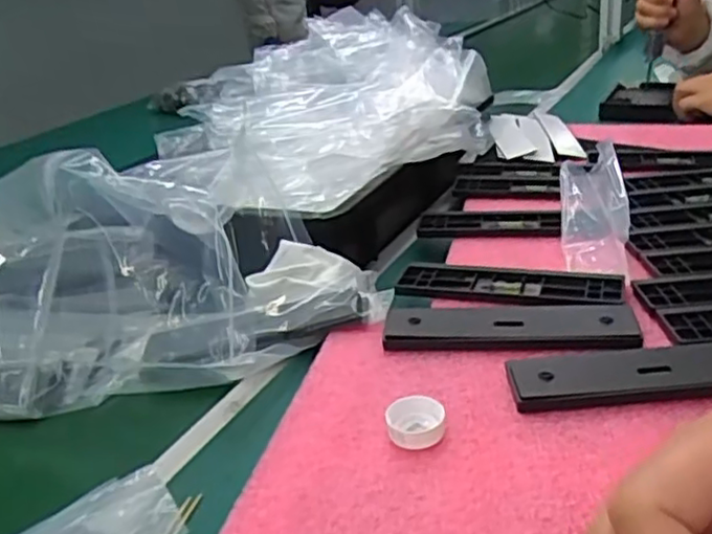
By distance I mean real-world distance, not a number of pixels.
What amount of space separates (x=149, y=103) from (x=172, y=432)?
102.3 centimetres

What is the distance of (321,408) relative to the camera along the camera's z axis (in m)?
0.401

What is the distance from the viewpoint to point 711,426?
0.212 metres

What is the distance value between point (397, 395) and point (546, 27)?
228.6cm

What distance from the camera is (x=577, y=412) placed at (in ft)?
1.235

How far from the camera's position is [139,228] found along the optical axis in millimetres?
600

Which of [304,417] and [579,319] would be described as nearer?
[304,417]

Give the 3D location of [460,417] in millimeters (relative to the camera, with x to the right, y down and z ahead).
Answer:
(57, 82, 383)

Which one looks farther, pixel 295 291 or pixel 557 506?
pixel 295 291

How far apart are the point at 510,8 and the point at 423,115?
153.7cm

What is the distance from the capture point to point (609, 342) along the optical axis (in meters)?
0.424

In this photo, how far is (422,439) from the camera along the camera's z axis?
35.9cm

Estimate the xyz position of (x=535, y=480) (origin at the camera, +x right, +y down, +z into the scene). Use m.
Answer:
(0.087, 0.103, 0.335)

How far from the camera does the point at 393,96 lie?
746 mm

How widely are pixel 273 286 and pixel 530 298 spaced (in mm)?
185

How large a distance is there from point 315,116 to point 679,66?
589 mm

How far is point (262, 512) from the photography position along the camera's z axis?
336 mm

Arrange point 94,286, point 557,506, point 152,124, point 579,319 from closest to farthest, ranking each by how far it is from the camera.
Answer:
1. point 557,506
2. point 579,319
3. point 94,286
4. point 152,124

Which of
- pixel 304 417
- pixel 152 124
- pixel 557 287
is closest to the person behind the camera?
pixel 304 417

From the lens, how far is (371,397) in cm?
40.9

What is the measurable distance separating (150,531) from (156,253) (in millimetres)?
324

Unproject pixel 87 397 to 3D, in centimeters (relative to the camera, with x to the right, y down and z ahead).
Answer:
(-18.1, 8.8, 48.5)

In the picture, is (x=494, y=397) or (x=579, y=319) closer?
(x=494, y=397)
